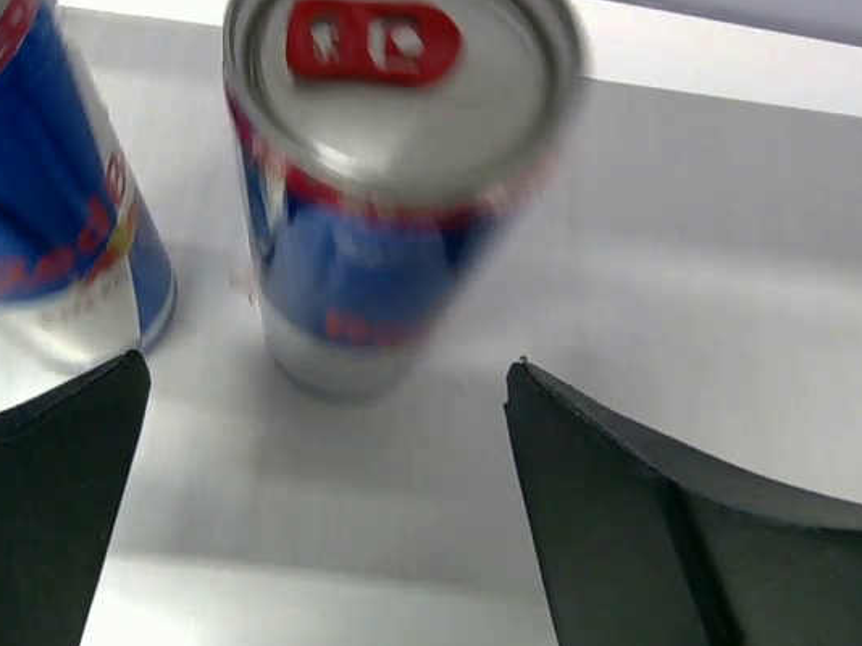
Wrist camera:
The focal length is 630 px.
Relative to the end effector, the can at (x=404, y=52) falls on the right.
